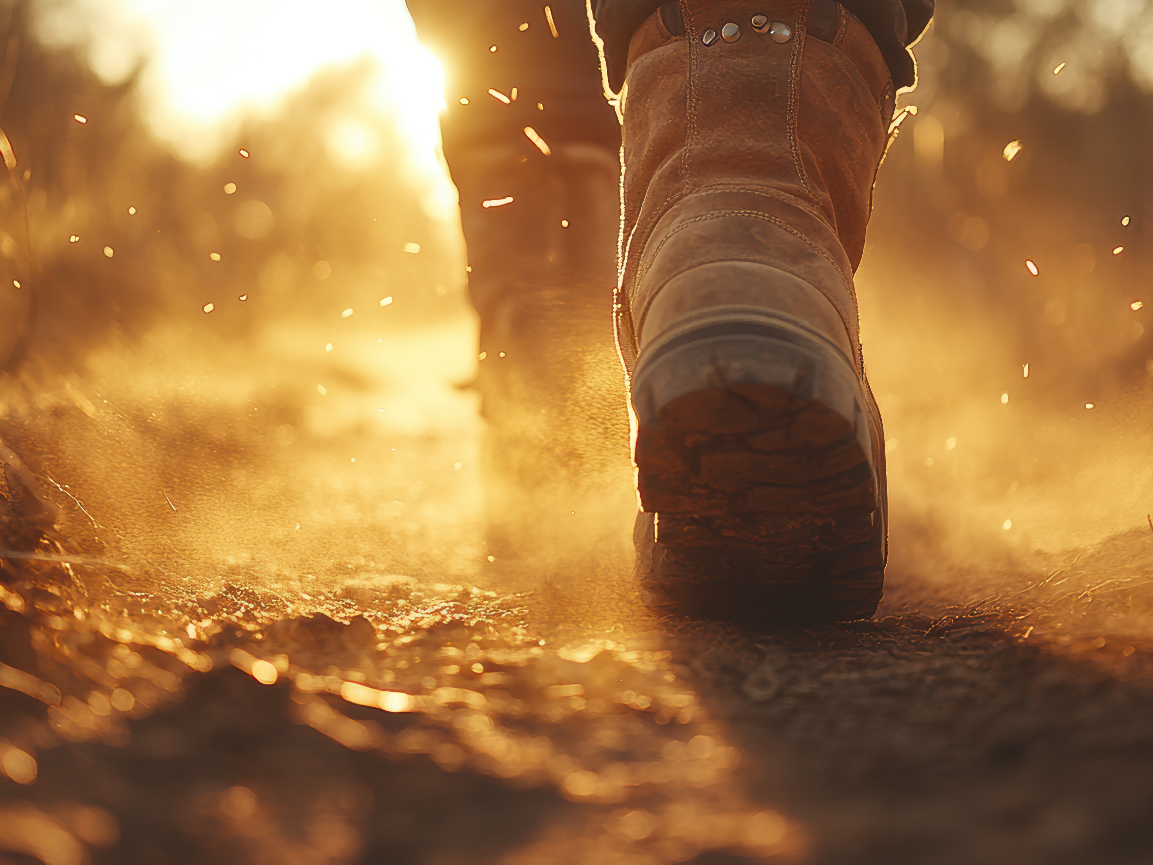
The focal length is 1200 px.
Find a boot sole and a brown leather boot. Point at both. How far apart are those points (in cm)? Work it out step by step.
Boot sole: at (758, 476), depth ≈ 46.8 cm
Brown leather boot: at (751, 296), depth ≈ 49.1 cm
Difference across the image ≈ 7.1 cm
Depth difference = 49.1 − 46.8 = 2.3 cm
Total distance = √(difference across the image² + depth difference²) = √(7.1² + 2.3²) = 7.5 cm
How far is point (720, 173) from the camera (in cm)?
57.0
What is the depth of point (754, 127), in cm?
56.9
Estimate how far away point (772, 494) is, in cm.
47.4
